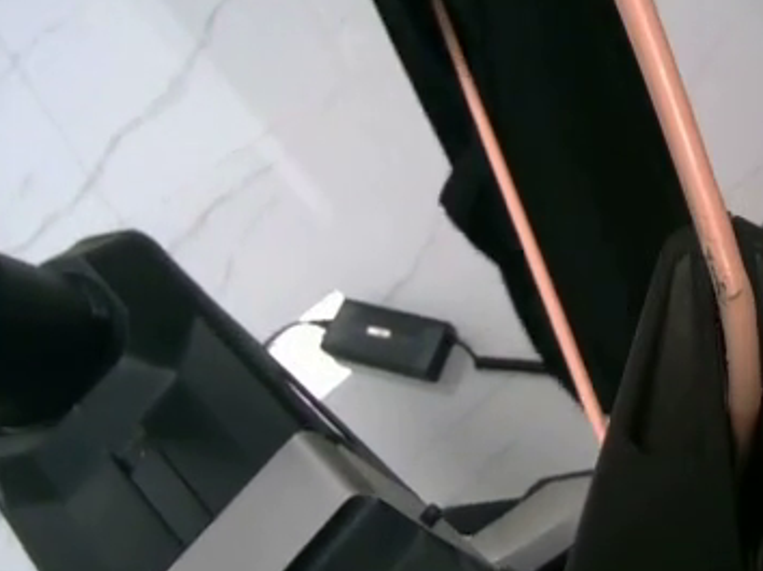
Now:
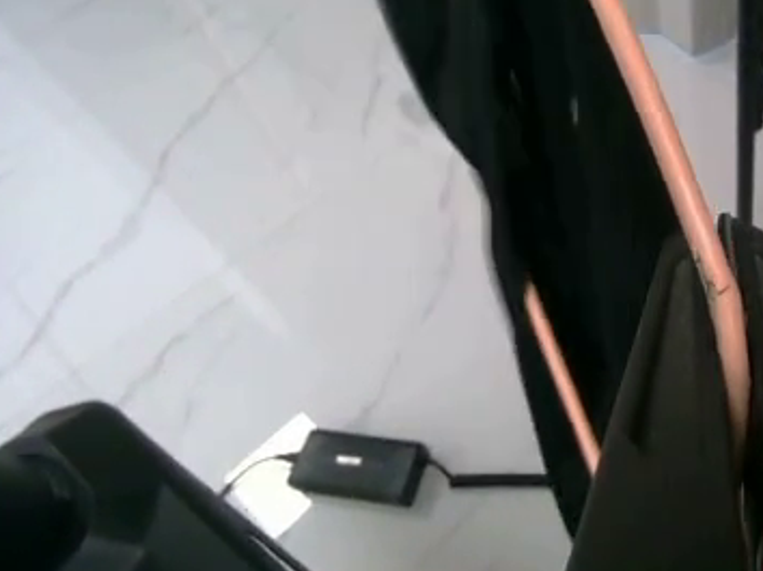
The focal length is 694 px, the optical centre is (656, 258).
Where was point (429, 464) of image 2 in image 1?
[456, 344]
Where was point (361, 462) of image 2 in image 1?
[390, 335]
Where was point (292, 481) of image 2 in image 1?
[325, 346]
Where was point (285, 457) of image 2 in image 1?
[318, 323]
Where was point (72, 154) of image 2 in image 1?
[121, 7]
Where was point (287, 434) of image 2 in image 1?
[322, 301]
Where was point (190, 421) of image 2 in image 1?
[230, 280]
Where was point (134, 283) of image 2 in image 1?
[180, 141]
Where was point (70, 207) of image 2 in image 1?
[119, 61]
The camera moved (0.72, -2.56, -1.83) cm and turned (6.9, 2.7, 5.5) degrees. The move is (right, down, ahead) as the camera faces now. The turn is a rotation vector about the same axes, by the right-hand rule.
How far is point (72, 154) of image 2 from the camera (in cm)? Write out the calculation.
Same point in image 1: (121, 7)
Lens distortion: too large to triangulate
Estimated depth ~ 157.8 cm
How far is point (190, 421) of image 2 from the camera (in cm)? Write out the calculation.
Same point in image 1: (230, 280)
Lens distortion: too large to triangulate
Estimated depth ~ 118.7 cm
